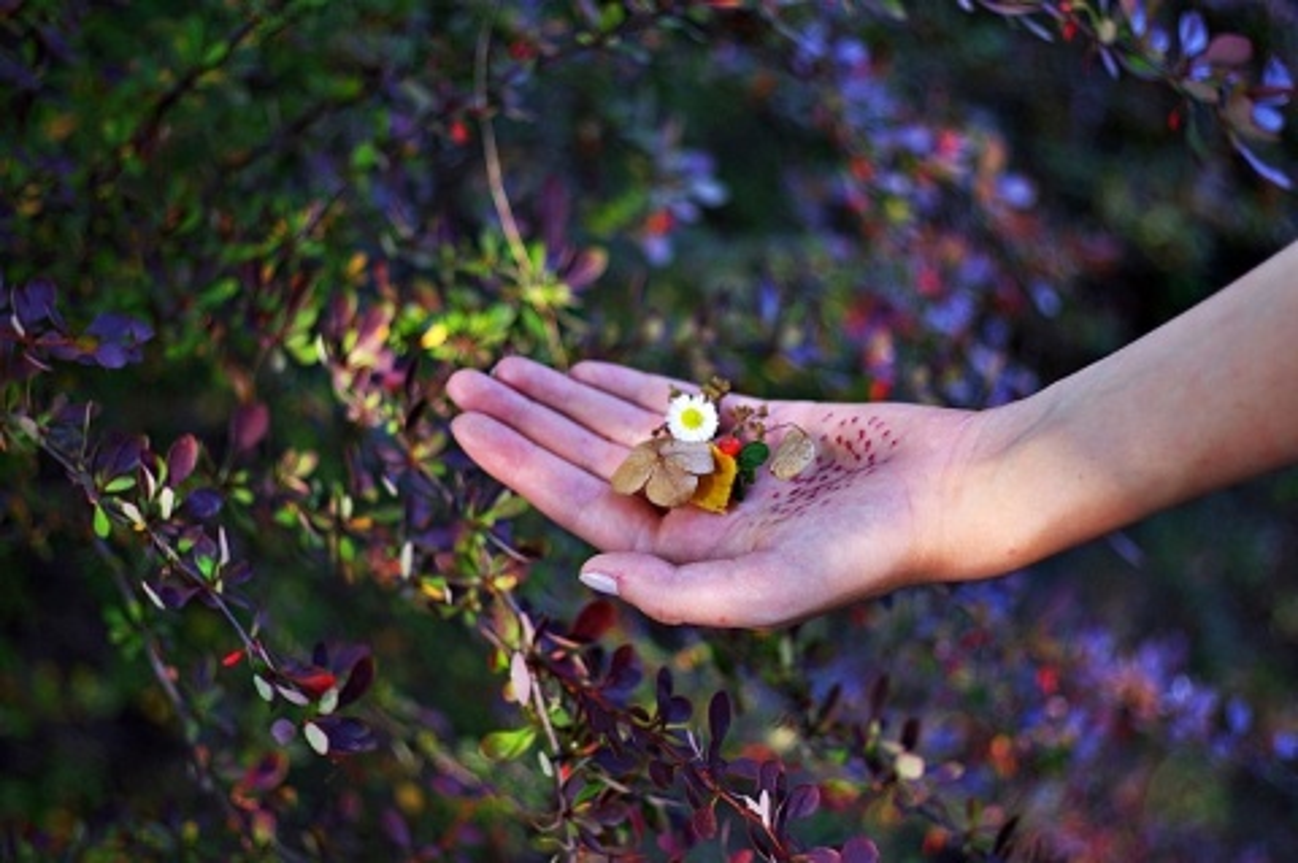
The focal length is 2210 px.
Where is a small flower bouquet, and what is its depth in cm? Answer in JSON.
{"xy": [709, 453], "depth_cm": 74.6}
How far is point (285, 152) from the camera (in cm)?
85.7
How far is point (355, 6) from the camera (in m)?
0.88
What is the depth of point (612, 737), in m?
0.63
